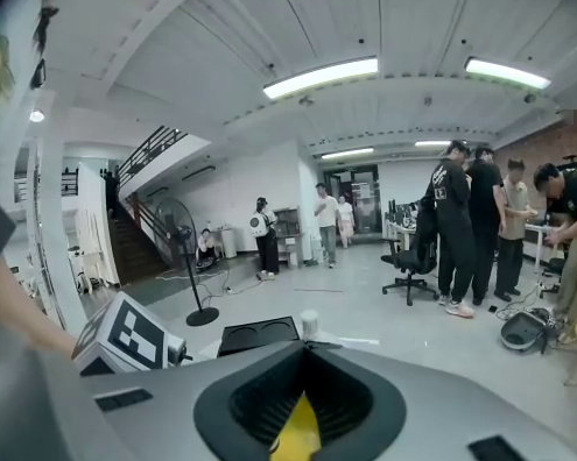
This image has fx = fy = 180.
Q: How much is the distance from the point at (381, 231) to the point at (331, 174) (m)?
A: 2.34 metres
Q: How far off is the point at (353, 108) from the point at (401, 182) (m)?
A: 3.01 metres
Q: Distance from camera to the point at (401, 182): does it exceed 10 metres? True or false?
A: false
Q: Please tell me the depth of the point at (353, 108) as seen from the camera. [m]
A: 2.75 metres
Q: What's the camera depth reading for the point at (182, 151) (m)?
A: 3.54 metres
Q: I'd like to know the distance between the point at (182, 151) and the point at (413, 167). [m]
A: 6.11 metres
